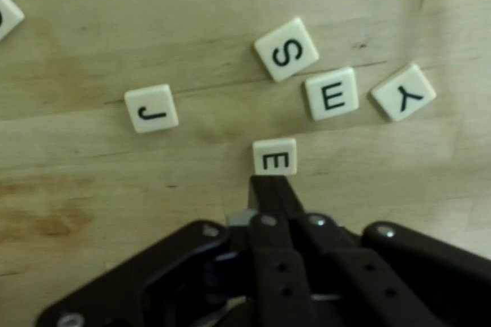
Q1. Tell me how wide the partly hidden tile at (332, 96) is.
A1. 0.8 in.

Q2. What's the z-distance of the partly hidden tile at (332, 96) from the camera?
Options: 4.6 in | 6.6 in | 9.4 in | 13.5 in
A2. 6.6 in

